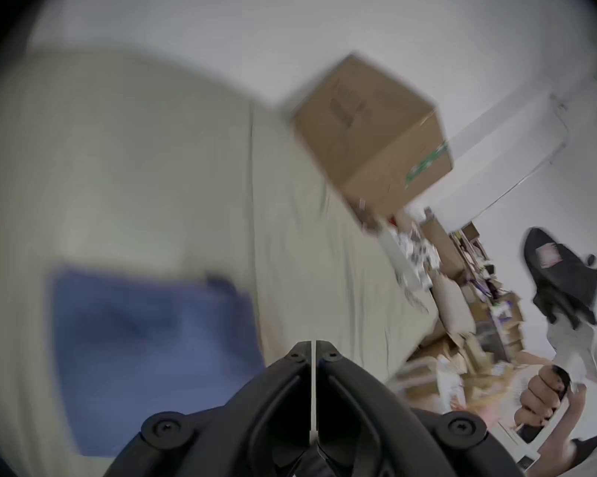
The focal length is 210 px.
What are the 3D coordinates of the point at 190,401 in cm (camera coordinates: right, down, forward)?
(-11.8, 16.6, 15.9)

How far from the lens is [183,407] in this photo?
14.9 centimetres

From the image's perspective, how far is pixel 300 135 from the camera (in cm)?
102.1

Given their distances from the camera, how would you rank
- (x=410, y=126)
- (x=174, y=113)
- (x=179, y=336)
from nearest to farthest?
(x=179, y=336) → (x=174, y=113) → (x=410, y=126)

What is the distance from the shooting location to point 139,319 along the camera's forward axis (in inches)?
7.02

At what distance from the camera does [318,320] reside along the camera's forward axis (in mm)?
352

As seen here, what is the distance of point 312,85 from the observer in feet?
3.093

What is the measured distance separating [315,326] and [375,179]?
668 millimetres

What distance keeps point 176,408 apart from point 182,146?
0.448 m

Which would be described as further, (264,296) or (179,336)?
(264,296)

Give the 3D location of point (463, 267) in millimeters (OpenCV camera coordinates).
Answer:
(1542, 240, 1564)

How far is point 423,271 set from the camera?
0.821 m

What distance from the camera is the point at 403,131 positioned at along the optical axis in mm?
631

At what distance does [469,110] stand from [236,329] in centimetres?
233.5

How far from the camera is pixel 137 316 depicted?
178 millimetres

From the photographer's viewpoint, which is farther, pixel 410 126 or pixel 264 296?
pixel 410 126

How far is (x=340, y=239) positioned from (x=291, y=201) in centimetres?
18.1

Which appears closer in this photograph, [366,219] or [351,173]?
[351,173]

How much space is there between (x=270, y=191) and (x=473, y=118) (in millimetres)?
2276

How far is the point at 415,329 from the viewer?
0.586 meters

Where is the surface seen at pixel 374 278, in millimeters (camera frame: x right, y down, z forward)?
(230, 119, 601)

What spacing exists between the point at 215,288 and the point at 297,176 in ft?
1.584

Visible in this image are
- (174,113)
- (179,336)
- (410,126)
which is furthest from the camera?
(410,126)
